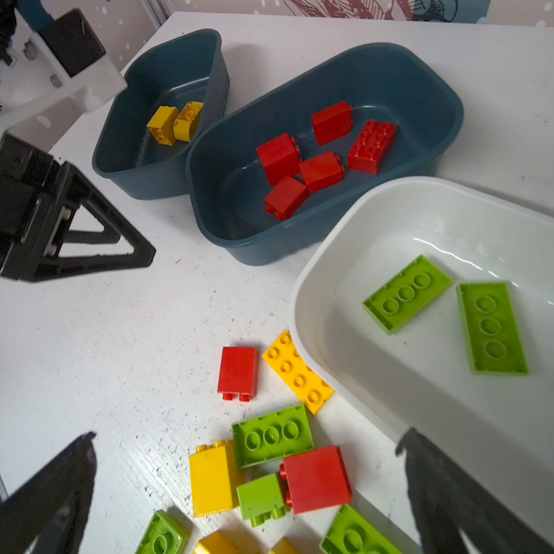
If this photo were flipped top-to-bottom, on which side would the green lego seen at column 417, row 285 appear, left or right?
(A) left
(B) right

(B) right

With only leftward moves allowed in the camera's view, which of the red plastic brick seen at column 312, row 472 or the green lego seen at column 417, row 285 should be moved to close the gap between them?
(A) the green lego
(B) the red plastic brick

(A) the green lego

